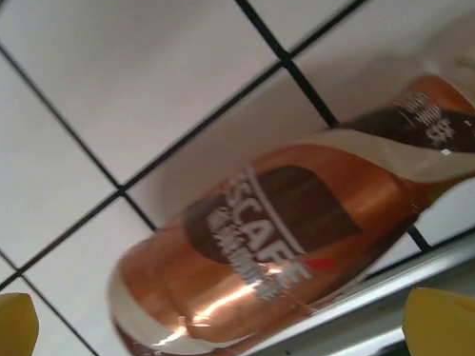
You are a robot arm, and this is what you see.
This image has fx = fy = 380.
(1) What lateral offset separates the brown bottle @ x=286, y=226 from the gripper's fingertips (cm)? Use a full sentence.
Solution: Measured left/right from the fingertips, the brown bottle @ x=286, y=226 sits 2.1 centimeters right.
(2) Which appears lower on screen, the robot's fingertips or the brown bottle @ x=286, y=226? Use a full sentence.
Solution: In the photo, the robot's fingertips appear lower than the brown bottle @ x=286, y=226.
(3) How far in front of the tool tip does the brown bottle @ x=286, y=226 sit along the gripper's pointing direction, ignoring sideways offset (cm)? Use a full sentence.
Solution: The brown bottle @ x=286, y=226 lies ahead of the gripper tips, along the gripper axis, by 2.6 centimeters.
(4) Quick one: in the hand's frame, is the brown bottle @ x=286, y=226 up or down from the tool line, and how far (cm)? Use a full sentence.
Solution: Relative to where the jaws point in the wrist view, the brown bottle @ x=286, y=226 is 0.7 centimeters up.
